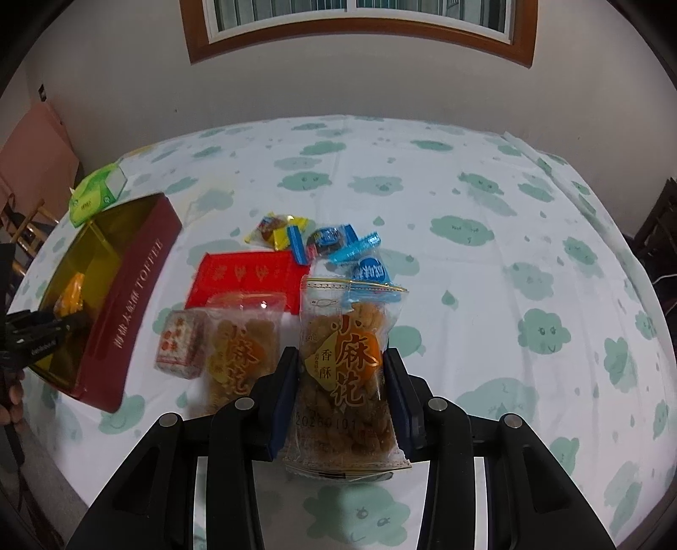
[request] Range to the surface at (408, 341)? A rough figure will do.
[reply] 0.18 metres.
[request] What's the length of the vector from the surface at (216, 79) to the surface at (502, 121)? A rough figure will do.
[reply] 1.34 metres.
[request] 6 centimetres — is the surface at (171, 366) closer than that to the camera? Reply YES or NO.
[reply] NO.
